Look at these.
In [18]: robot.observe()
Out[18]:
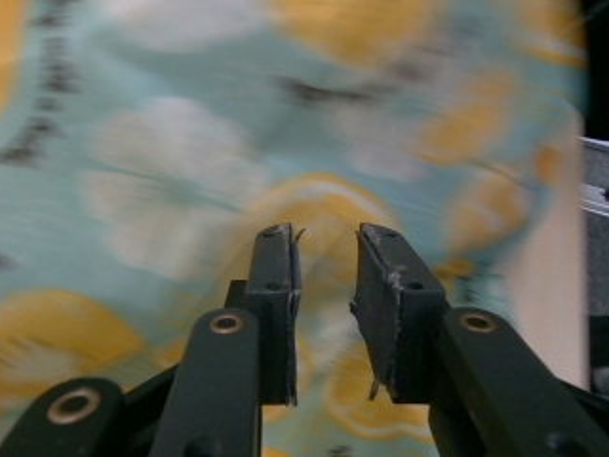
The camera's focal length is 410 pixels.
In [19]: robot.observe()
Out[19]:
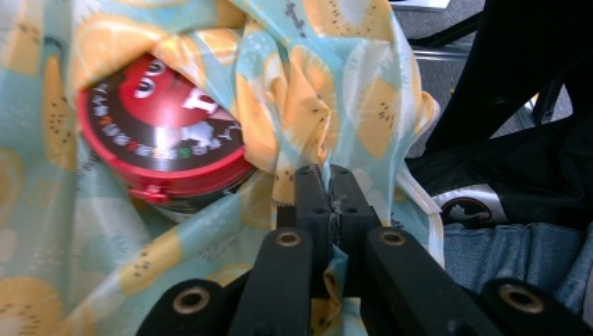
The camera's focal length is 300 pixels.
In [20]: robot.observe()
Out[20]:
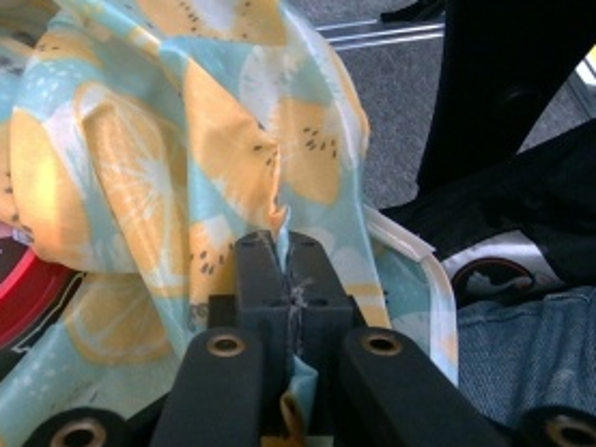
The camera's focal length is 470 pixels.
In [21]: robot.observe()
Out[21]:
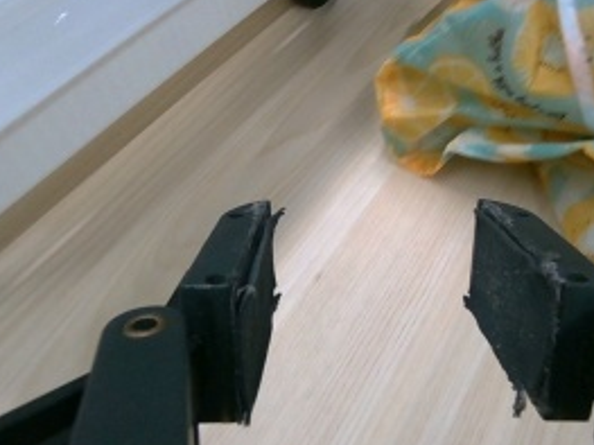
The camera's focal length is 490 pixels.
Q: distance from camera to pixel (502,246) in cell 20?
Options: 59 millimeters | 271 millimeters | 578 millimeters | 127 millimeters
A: 271 millimeters
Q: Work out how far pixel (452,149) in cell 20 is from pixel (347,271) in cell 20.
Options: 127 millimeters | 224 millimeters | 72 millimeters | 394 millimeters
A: 224 millimeters
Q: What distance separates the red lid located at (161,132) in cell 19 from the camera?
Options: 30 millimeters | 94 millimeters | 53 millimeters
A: 94 millimeters
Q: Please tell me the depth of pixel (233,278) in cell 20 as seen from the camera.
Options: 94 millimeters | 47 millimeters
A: 94 millimeters
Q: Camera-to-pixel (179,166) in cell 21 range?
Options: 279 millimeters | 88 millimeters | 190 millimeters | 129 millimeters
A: 279 millimeters
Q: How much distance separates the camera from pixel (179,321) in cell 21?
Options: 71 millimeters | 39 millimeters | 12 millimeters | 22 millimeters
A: 71 millimeters
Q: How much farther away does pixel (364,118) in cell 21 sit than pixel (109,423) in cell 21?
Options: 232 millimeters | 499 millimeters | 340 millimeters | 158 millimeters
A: 232 millimeters
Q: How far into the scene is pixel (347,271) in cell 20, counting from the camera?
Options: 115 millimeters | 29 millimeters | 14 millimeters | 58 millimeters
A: 115 millimeters
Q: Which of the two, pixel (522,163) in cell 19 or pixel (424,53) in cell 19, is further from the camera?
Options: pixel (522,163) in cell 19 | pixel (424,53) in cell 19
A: pixel (424,53) in cell 19
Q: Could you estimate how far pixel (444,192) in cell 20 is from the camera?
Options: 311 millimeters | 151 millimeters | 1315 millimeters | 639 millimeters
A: 311 millimeters
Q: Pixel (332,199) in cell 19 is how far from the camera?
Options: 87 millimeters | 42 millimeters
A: 87 millimeters
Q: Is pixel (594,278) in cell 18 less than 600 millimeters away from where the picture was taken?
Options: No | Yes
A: No
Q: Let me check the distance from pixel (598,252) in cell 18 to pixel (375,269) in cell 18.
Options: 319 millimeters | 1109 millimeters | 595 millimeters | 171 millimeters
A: 1109 millimeters
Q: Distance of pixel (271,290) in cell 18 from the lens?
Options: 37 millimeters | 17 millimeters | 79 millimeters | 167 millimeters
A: 79 millimeters
